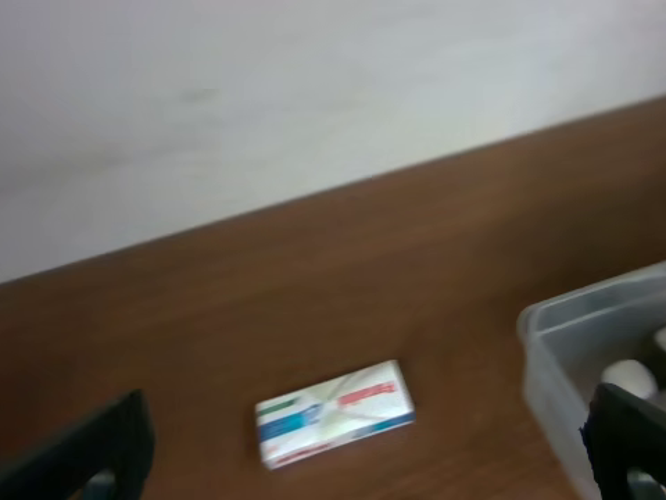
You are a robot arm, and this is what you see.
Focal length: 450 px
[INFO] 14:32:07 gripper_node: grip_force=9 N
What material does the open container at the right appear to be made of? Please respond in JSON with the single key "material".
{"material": "plastic"}

Depth reading at the blue-and-white box near 335,414 in cm?
36.9

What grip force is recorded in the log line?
9 N

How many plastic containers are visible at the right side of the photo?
One container

Who's closer to the camera, the surface at 31,27 or the surface at 601,446?
surface at 601,446

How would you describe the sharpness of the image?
Somewhat blurry

